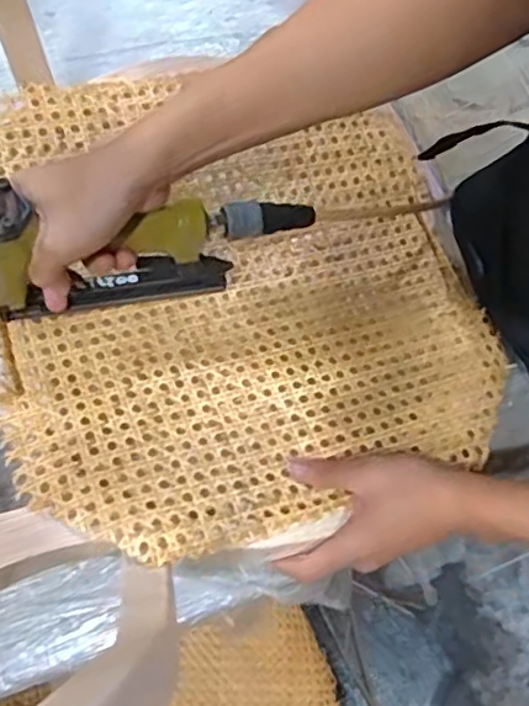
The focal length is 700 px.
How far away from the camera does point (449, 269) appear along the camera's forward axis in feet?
2.193

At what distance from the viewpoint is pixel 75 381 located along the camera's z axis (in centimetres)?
55.8

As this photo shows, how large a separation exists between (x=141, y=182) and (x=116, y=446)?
202mm

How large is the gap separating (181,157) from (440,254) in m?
0.329

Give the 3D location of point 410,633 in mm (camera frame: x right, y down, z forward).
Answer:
(262, 504, 1277)

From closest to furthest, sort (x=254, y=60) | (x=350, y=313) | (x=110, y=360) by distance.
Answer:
(x=254, y=60) → (x=110, y=360) → (x=350, y=313)

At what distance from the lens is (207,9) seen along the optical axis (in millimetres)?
795

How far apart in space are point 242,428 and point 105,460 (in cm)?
10.8

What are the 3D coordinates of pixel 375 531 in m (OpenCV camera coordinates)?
(0.079, 0.128, 0.505)

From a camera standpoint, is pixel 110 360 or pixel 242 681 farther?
pixel 242 681

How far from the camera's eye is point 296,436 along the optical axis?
55.9 centimetres

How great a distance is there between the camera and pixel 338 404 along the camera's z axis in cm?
57.9

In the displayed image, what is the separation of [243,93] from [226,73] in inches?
0.62

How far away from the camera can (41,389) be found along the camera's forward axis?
551mm

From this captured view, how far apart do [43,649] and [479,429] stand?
15.46 inches

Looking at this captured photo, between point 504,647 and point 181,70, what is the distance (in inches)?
45.52

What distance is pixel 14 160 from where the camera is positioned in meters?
0.568

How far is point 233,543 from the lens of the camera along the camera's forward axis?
0.502 metres

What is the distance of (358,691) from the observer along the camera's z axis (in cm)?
125.0

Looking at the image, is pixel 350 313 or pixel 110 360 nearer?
pixel 110 360

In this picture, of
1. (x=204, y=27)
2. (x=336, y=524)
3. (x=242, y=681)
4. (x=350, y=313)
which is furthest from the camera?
(x=242, y=681)

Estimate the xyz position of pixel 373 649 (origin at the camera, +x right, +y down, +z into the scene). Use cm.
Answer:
(19.3, 52.7, 126.6)

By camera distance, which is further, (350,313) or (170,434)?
(350,313)
